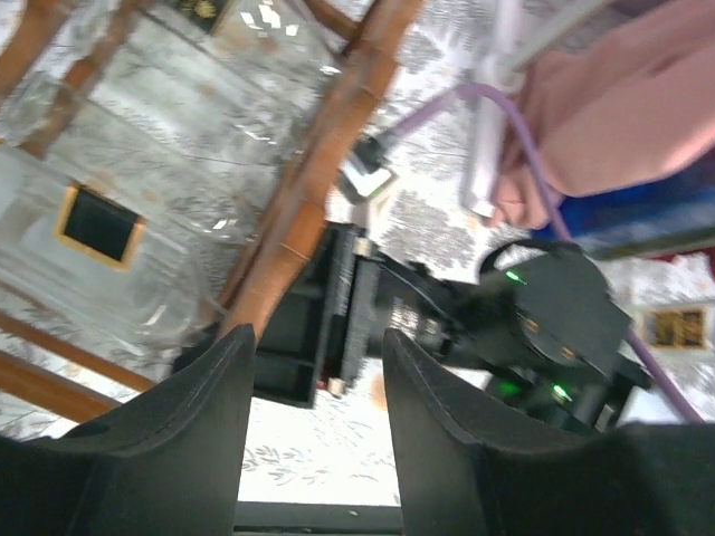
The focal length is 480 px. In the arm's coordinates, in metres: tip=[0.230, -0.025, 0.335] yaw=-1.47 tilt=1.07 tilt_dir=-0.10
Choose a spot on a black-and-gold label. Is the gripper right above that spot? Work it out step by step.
Black-and-gold label: at (99, 228)
Spot straight below the gripper: (210, 346)
Offset right in the image ≈ -0.079 m
Offset up in the image ≈ 0.059 m
Image right, in the arm's axes = (cos(yaw), sin(yaw)) = (cos(-1.47), sin(-1.47)) = (0.101, -0.995)
Image up, in the arm's axes = (-sin(yaw), cos(yaw)) = (0.995, 0.101)
Move = offset right × image right + offset up × image up = -0.079 × (0.101, -0.995) + 0.059 × (0.995, 0.101) = (0.051, 0.085) m
Target = tip + move = (0.230, -0.025) + (0.051, 0.085) = (0.281, 0.060) m
Length of the move = √(0.051² + 0.085²) = 0.099 m
Lined up (within 0.02 m)? 0.099 ≥ 0.02, so no
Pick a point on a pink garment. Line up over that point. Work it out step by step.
Pink garment: at (632, 105)
Spot straight below the gripper: (210, 346)
Offset right in the image ≈ 0.314 m
Offset up in the image ≈ 0.196 m
Image right, in the arm's axes = (cos(yaw), sin(yaw)) = (cos(-1.47), sin(-1.47)) = (0.101, -0.995)
Image up, in the arm's axes = (-sin(yaw), cos(yaw)) = (0.995, 0.101)
Move = offset right × image right + offset up × image up = 0.314 × (0.101, -0.995) + 0.196 × (0.995, 0.101) = (0.227, -0.293) m
Target = tip + move = (0.230, -0.025) + (0.227, -0.293) = (0.457, -0.318) m
Length of the move = √(0.227² + (-0.293)²) = 0.371 m
Lined up before the move (within 0.02 m)? 0.371 ≥ 0.02, so no
